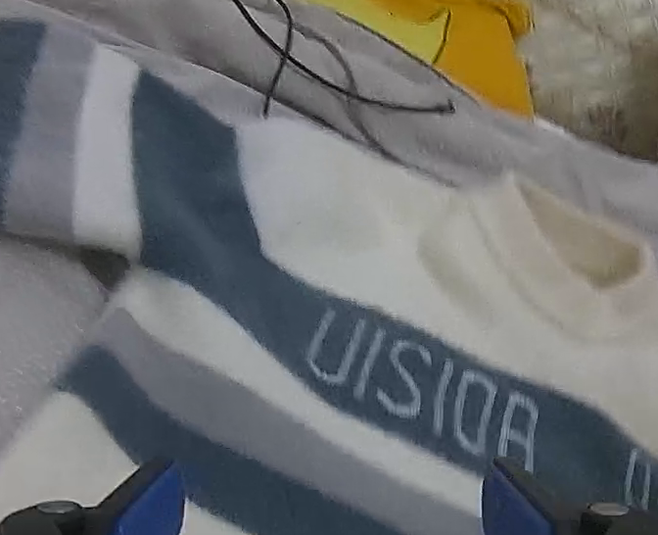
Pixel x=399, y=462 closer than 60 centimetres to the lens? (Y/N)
Y.
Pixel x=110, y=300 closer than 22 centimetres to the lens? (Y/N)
N.
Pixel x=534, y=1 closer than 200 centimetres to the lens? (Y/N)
Y.
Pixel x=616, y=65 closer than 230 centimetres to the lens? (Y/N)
Y.
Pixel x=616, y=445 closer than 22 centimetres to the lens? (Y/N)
N.
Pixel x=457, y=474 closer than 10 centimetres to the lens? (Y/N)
N.
